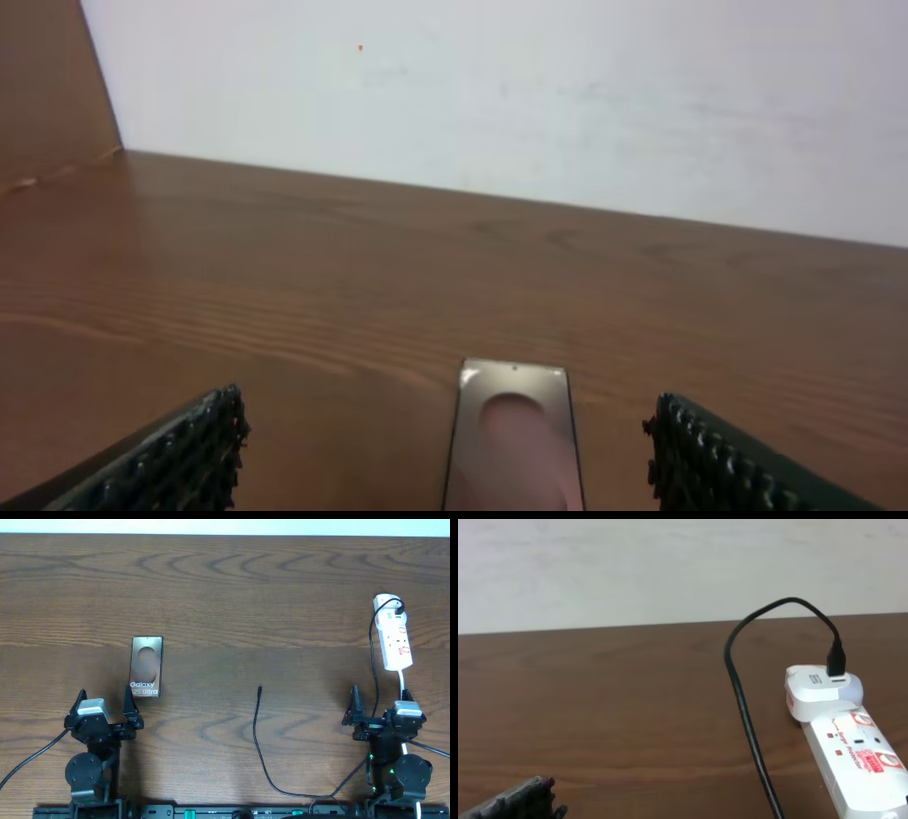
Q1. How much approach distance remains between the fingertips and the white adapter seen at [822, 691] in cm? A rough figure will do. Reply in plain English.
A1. Close to 23 cm.

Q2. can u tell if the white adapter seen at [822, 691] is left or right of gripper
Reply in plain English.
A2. Going by the photo, right.

